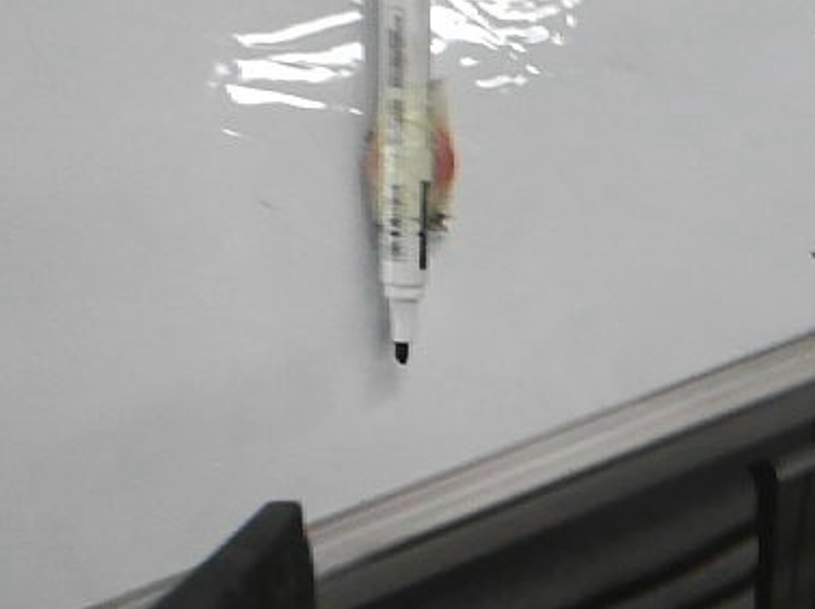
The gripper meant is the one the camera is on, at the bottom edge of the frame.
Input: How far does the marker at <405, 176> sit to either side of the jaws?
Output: Left 1.8 in
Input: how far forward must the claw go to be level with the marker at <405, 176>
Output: 8.8 in
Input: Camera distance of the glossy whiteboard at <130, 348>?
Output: 12.8 in
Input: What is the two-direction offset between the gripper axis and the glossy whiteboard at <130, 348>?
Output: Left 5.1 in and down 2.5 in
